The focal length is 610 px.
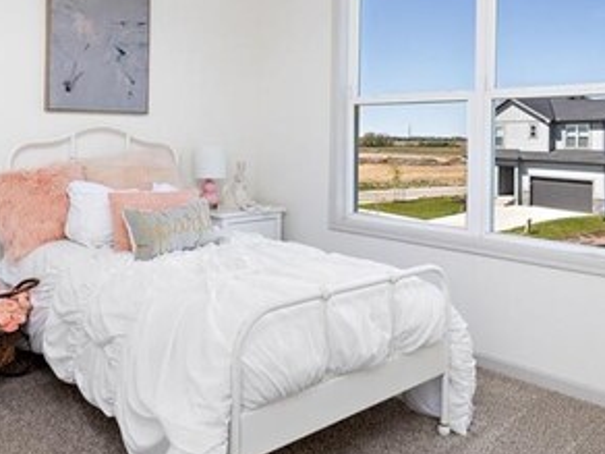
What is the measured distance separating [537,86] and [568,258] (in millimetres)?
866

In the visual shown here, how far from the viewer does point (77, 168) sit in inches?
137

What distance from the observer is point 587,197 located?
3086 millimetres

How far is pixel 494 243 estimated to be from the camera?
328 cm

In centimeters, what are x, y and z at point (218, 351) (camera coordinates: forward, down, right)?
(189, 36, -25)

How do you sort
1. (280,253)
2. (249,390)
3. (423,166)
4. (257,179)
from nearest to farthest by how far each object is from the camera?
(249,390), (280,253), (423,166), (257,179)

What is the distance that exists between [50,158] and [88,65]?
60 cm

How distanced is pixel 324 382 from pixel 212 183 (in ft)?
7.50

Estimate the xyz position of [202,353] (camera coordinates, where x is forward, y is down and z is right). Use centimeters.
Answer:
(190, 37, -30)

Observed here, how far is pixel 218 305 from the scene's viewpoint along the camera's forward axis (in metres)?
2.06

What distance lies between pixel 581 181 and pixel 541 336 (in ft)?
2.58

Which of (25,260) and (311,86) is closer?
(25,260)

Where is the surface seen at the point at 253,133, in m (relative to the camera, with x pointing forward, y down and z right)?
(4.55, -0.71, -0.37)

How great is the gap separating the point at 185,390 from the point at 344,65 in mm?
2633

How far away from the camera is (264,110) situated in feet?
14.8

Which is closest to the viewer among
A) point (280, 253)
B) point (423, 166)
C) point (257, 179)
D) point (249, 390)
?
point (249, 390)

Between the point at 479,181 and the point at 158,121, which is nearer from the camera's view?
the point at 479,181

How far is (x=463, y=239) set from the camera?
11.2 feet

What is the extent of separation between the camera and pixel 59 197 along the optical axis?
3.27 metres

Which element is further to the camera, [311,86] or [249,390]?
[311,86]

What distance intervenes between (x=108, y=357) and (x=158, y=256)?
0.65 meters

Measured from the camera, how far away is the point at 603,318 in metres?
2.90

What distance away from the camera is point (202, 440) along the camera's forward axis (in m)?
1.82
